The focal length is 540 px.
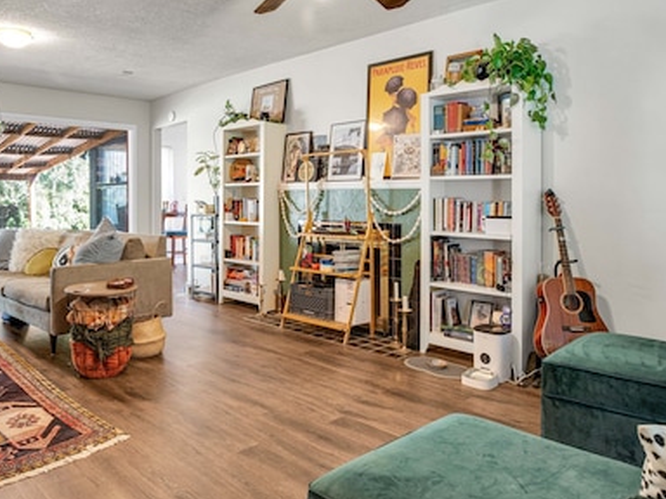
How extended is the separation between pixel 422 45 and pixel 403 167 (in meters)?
0.97

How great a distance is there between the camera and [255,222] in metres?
5.52

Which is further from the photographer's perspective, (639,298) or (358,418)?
(639,298)

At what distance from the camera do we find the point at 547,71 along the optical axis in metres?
3.88

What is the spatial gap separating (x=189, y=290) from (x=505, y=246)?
3.81 meters

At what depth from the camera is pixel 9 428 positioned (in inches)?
97.2

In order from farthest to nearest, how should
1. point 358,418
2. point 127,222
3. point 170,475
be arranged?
point 127,222
point 358,418
point 170,475

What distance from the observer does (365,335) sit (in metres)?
4.67

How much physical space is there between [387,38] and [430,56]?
49cm

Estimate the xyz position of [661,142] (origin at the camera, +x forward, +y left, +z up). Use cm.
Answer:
(350, -189, 63)

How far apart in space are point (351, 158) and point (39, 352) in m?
3.05

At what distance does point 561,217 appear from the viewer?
12.6 feet

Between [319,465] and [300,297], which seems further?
[300,297]

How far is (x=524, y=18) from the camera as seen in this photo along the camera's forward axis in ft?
13.0

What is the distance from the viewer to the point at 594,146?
12.2 feet

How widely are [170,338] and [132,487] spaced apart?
2337 mm

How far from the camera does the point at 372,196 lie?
476 centimetres

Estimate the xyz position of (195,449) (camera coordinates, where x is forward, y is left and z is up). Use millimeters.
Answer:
(2405, 633, -908)

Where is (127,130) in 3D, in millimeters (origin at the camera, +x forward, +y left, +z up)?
(7124, 2849, 1645)

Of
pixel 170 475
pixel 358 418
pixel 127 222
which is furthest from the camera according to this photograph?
pixel 127 222

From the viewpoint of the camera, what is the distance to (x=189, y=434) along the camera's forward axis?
2.56 meters

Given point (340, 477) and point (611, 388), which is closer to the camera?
point (340, 477)

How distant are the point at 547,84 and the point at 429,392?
7.10 feet
